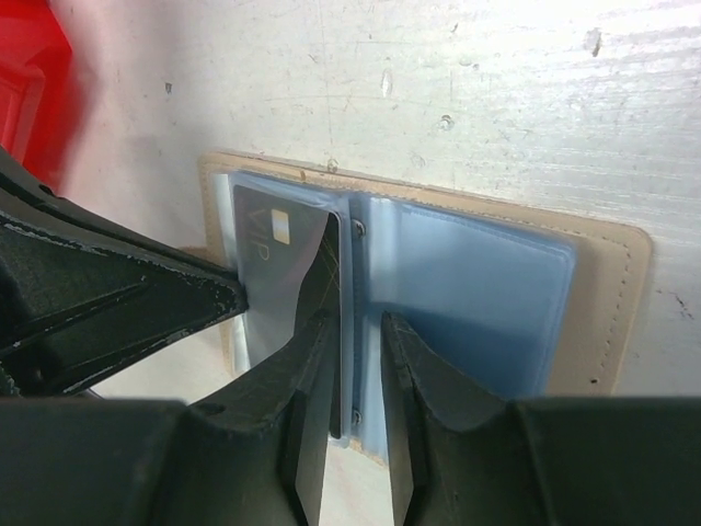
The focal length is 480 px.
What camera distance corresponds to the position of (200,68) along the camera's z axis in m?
0.183

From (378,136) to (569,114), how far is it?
53 mm

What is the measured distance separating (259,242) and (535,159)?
0.105 metres

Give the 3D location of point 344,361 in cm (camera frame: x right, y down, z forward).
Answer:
(-0.2, 3.4, 16.3)

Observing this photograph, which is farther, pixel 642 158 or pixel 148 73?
pixel 148 73

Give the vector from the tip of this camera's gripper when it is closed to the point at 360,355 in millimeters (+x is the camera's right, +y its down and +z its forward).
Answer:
(2, 14, 14)

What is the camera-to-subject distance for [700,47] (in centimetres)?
8.5

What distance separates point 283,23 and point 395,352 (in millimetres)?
108

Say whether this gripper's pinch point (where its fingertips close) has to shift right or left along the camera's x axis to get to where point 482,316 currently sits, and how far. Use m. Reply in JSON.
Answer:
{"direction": "right", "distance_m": 0.034}

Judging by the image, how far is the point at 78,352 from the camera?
6.81 inches

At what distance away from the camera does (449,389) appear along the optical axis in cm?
8.3

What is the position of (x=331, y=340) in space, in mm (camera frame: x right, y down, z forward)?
(-6, 23, 141)

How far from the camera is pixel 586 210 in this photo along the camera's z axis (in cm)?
10.6

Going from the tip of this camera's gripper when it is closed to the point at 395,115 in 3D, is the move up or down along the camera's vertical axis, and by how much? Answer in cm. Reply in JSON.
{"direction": "up", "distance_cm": 5.9}

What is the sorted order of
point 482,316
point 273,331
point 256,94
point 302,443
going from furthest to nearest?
point 273,331
point 256,94
point 482,316
point 302,443

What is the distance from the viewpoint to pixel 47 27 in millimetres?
241

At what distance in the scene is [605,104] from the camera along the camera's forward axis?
9.8 cm

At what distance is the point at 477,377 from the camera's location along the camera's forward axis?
0.135 m

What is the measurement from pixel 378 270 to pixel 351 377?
0.139ft

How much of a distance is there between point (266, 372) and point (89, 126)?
0.226 metres

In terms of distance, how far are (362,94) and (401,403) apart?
0.289ft

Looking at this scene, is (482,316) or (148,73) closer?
(482,316)

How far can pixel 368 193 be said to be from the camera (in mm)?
145

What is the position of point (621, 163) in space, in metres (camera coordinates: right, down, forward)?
(0.058, -0.021, 0.099)

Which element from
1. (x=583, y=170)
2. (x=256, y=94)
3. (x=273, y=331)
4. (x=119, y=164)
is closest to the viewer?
(x=583, y=170)

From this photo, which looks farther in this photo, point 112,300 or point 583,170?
point 112,300

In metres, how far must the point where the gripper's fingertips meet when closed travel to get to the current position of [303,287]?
0.027
